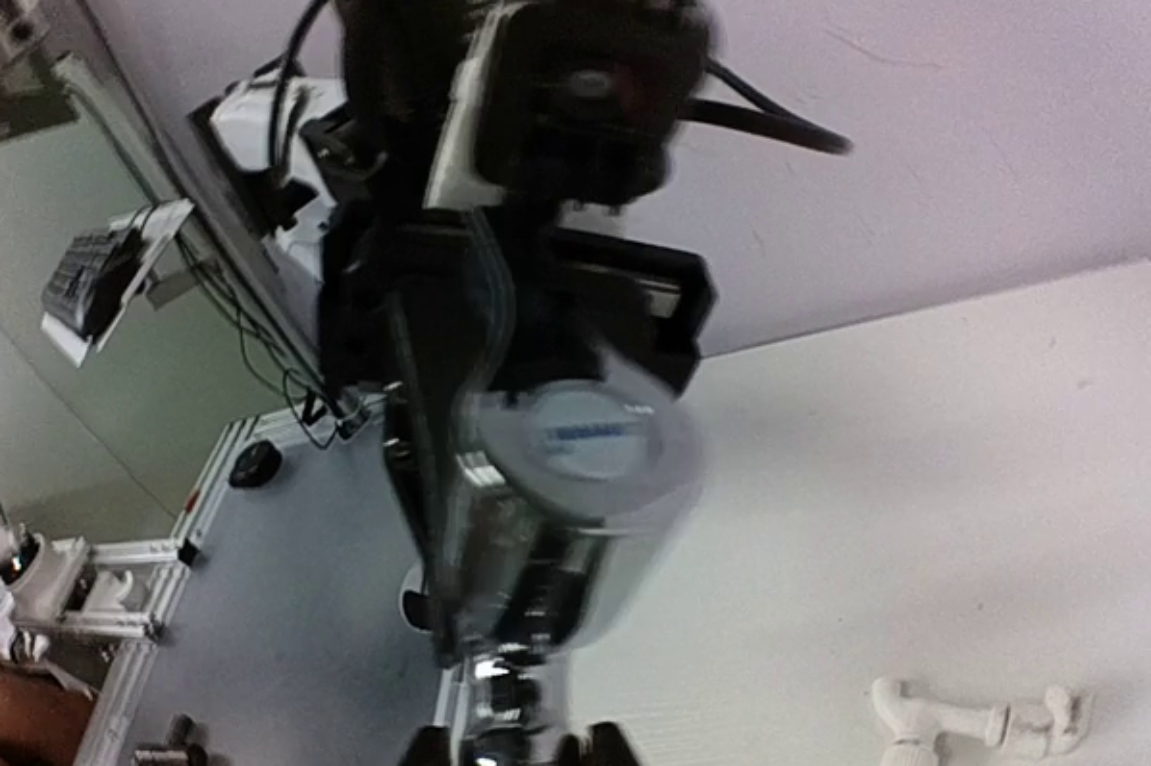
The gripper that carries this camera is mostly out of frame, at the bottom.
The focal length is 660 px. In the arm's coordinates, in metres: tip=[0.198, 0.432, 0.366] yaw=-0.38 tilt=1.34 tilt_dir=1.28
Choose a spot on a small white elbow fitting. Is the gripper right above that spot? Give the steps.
Small white elbow fitting: at (1028, 730)
Where the gripper would land: (535, 744)
Offset right in the image ≈ 0.201 m
Offset up in the image ≈ 0.054 m
Image right, in the arm's axes = (cos(yaw), sin(yaw)) = (cos(-0.38), sin(-0.38)) = (0.929, -0.371)
Image up, in the arm's axes = (-sin(yaw), cos(yaw)) = (0.371, 0.929)
Move = offset right × image right + offset up × image up = 0.201 × (0.929, -0.371) + 0.054 × (0.371, 0.929) = (0.207, -0.024) m
New position = tip + move = (0.198, 0.432) + (0.207, -0.024) = (0.405, 0.408) m
Distance to move = √(0.207² + (-0.024)²) = 0.208 m
Lined up (within 0.02 m)? 0.208 ≥ 0.02, so no
